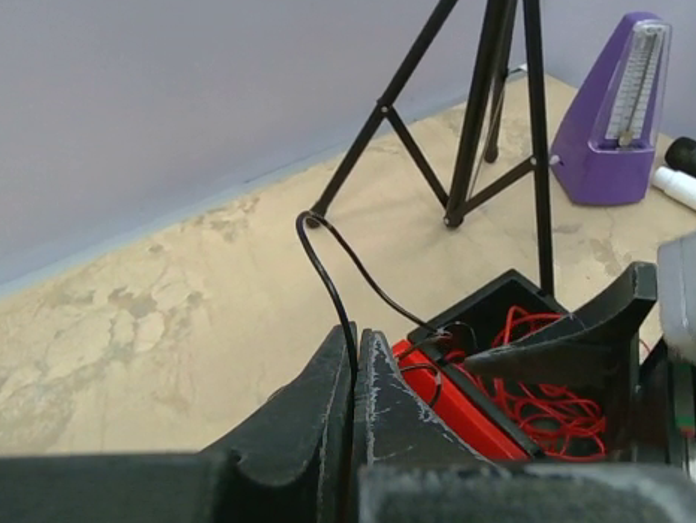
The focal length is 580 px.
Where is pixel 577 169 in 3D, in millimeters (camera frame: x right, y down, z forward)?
(265, -106, 652)

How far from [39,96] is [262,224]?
0.23 metres

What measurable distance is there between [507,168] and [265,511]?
712 millimetres

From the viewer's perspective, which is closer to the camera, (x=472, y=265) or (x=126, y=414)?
(x=126, y=414)

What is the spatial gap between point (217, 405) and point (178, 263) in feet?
0.55

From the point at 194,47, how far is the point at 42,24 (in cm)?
13.3

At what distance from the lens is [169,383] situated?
0.49 m

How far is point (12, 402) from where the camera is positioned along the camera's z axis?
471 mm

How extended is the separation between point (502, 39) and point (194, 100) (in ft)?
1.02

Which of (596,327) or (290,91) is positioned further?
(290,91)

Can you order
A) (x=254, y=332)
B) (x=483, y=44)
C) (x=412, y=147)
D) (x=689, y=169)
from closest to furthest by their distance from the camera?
(x=483, y=44), (x=254, y=332), (x=412, y=147), (x=689, y=169)

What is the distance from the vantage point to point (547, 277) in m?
0.51

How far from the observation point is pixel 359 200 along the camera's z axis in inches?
25.93

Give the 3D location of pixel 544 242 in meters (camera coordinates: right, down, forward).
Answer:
(0.173, -0.016, 0.500)

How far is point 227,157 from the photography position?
2.164 ft

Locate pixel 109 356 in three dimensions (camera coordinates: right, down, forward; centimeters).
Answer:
(-19.9, 7.9, 50.3)

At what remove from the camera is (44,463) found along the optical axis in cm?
3.5

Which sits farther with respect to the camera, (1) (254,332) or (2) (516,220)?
(2) (516,220)

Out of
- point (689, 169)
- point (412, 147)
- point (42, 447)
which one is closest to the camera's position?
point (42, 447)

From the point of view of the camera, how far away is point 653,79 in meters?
0.59

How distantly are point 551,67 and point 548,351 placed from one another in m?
0.75

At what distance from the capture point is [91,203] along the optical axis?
0.59 metres

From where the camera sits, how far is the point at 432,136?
76.1 centimetres
